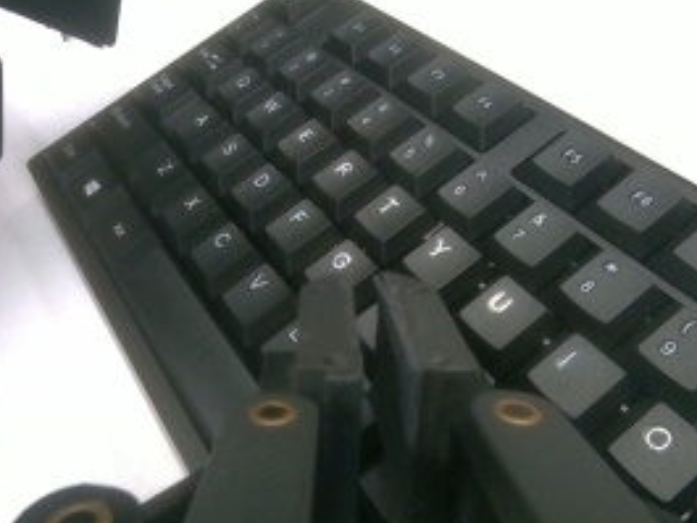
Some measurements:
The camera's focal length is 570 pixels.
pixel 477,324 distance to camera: 12.2 cm
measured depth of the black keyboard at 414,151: 15.3 cm
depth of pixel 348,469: 7.4 cm
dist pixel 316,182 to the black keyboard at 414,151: 2.7 cm
